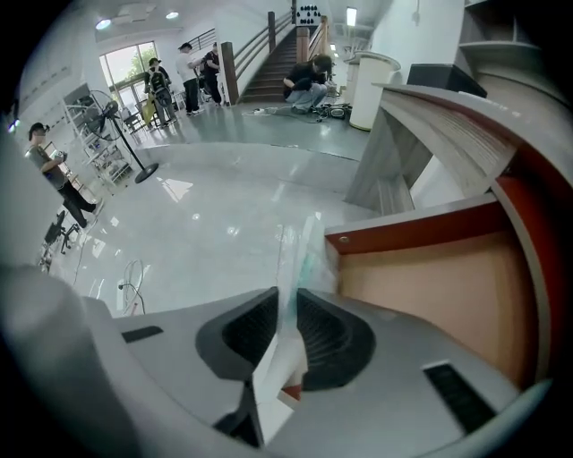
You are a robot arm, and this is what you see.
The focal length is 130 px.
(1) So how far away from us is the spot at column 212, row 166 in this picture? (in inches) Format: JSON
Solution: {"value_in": 47.0}
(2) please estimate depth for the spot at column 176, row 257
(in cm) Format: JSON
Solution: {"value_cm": 73.0}
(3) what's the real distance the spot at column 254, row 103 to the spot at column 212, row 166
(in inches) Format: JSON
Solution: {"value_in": 75.9}
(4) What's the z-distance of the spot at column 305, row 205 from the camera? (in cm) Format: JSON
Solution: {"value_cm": 94.4}
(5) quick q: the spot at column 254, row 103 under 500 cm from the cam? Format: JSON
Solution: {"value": true}
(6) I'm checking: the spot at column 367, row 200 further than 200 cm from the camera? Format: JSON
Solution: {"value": false}
